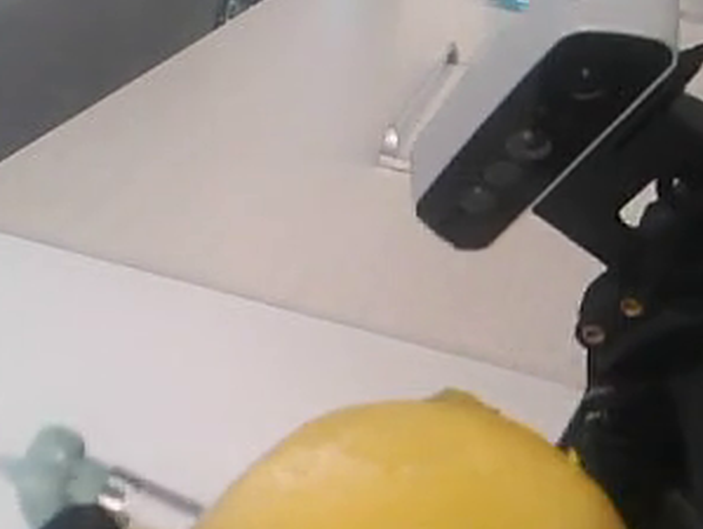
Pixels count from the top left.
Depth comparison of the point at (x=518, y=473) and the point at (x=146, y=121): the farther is the point at (x=146, y=121).
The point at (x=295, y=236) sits 838 mm from the camera.
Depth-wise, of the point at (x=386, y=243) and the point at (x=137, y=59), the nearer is the point at (x=386, y=243).
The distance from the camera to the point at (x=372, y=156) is 1022 mm.
